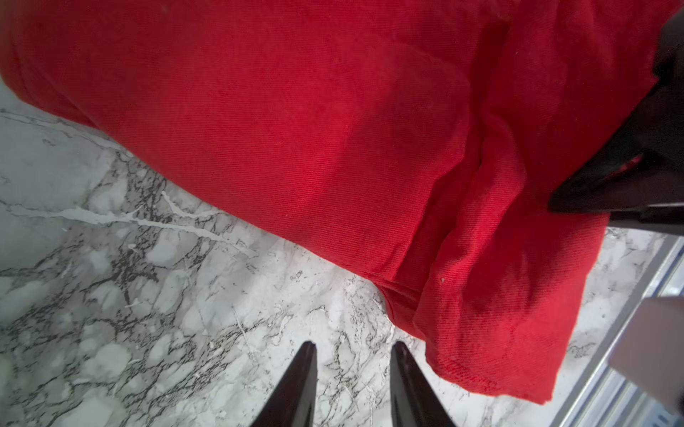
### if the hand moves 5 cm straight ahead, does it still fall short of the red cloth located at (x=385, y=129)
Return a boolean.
true

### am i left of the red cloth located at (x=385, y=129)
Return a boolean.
true

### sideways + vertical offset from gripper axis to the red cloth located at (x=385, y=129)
right 2.4 cm, up 6.5 cm

